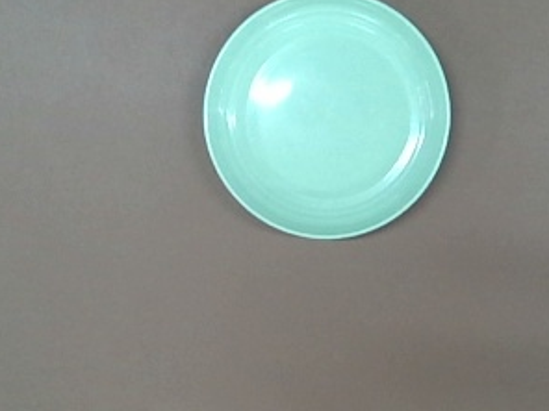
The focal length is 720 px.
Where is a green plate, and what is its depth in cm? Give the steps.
Location: (327, 93)
Edges: (204, 114), (449, 114)
Apparent size = 449 - 204 = 245 px
Actual size: about 19.9 cm
Depth = focal length * actual size / apparent size = 720 * 19.9 / 245 = 58.5 cm
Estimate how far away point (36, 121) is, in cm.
61.1
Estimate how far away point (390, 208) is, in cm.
59.7
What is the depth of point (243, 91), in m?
0.597
